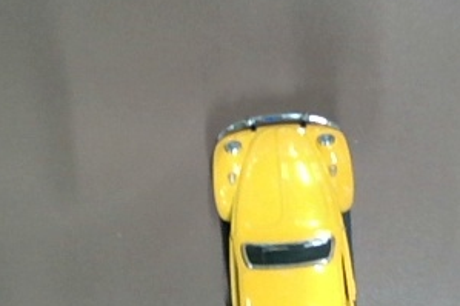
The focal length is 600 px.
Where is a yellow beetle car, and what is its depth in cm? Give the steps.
Location: (283, 166)
Edges: (229, 269), (351, 263)
Size in the image = √((351 - 229)² + (269 - 263)²) = 122 px
Real size ≈ 4.0 cm
Distance from the camera = focal length · real size / size in the image = 600 · 4.0 / 122 = 19.7 cm
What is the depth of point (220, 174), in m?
0.200
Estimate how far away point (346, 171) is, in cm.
20.1
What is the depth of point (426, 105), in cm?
21.5
